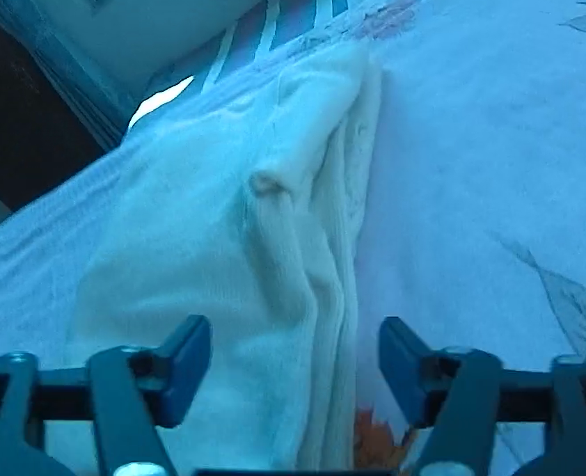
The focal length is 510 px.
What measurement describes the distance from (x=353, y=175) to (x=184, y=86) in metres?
1.54

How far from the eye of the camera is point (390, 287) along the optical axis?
210 mm

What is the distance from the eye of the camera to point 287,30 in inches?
56.47

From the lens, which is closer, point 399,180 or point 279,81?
point 399,180

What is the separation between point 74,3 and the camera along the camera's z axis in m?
1.83

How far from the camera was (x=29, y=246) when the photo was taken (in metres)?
0.54

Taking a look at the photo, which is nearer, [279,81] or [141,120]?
[279,81]

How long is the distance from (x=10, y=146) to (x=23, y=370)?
2.65 meters

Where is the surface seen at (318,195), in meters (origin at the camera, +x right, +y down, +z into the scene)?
(0.011, -0.019, 0.229)

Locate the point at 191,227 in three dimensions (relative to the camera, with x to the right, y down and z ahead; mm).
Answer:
(-50, -5, 252)

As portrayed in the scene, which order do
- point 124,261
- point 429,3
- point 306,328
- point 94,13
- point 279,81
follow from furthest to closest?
1. point 94,13
2. point 429,3
3. point 279,81
4. point 124,261
5. point 306,328

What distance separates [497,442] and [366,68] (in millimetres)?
242

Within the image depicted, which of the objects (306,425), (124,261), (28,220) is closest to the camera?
(306,425)

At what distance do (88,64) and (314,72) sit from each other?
194.6 centimetres

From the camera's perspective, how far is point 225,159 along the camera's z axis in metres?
0.28

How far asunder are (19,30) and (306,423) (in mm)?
2119

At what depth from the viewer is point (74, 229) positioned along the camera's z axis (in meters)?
0.48

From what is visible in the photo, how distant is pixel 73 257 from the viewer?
44.0 cm

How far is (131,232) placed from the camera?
28.6cm

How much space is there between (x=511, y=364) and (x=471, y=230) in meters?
0.06

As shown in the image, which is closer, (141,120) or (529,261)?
(529,261)

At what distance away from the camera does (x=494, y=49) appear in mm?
266

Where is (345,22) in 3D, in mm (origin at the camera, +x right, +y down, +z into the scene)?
(45, -184, 416)
